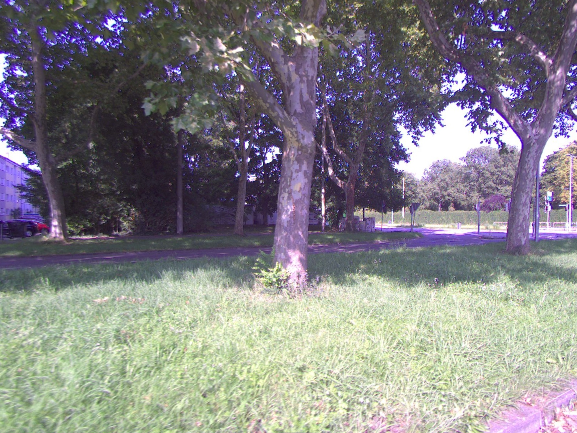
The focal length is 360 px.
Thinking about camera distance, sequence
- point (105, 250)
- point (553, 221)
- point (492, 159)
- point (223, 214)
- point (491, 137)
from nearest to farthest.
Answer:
point (491, 137) < point (105, 250) < point (223, 214) < point (553, 221) < point (492, 159)

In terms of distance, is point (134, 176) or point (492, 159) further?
point (492, 159)

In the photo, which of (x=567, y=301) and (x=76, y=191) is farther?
(x=76, y=191)

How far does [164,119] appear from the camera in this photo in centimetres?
434

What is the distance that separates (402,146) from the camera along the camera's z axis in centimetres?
3580

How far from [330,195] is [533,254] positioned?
23.0 metres

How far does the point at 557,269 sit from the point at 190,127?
27.3 ft

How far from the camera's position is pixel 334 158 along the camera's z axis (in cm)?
3565

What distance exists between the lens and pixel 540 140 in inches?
438

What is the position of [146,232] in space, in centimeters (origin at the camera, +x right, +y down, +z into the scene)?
(-1004, 109, 2544)

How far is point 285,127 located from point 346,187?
78.0 ft

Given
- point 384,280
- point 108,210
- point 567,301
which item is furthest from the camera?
point 108,210

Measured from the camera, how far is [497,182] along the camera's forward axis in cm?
6936

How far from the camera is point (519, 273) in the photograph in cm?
698

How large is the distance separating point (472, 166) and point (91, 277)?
263 ft

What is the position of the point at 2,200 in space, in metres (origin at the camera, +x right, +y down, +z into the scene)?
(-55.66, -3.00, 71.30)

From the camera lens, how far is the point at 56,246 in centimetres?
1605

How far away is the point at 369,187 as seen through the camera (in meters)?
32.5

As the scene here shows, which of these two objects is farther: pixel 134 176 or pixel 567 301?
pixel 134 176

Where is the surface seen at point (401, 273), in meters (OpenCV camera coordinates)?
(2.37, 1.14, 7.35)

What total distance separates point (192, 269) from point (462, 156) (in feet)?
262

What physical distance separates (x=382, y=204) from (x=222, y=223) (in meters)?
16.5

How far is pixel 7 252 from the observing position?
14.5 m
